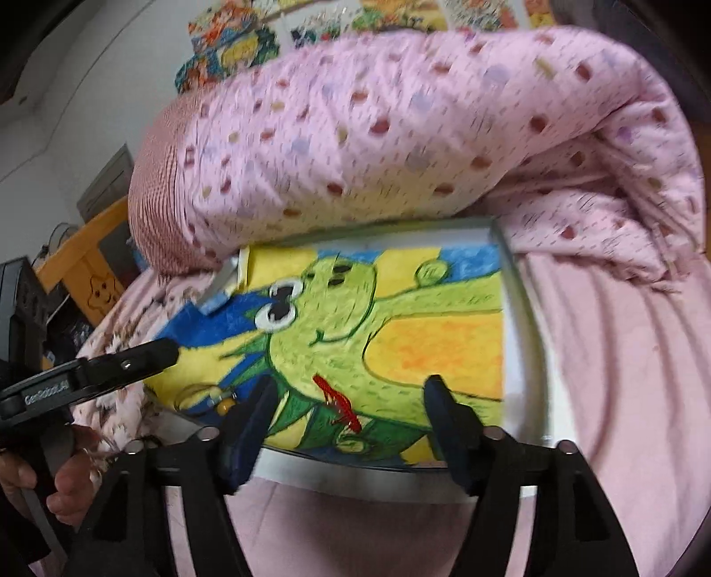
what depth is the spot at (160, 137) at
approximately 34.3 cm
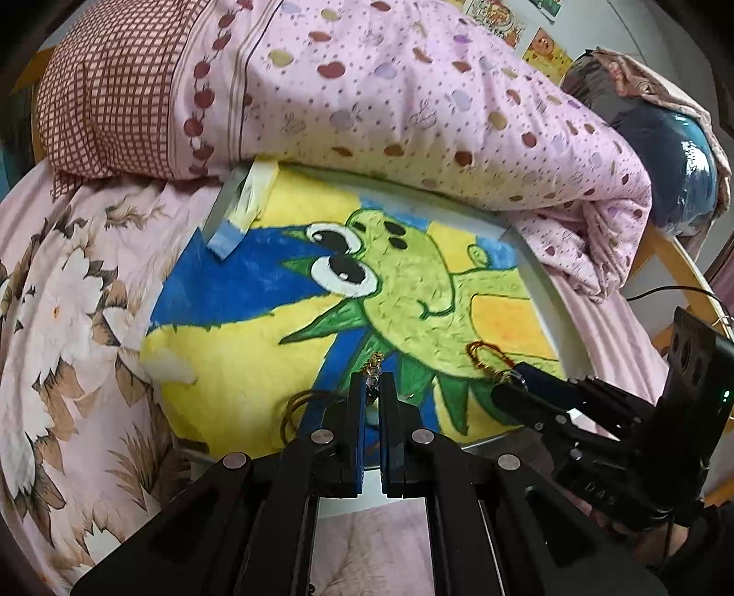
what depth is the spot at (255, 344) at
approximately 16.1 cm
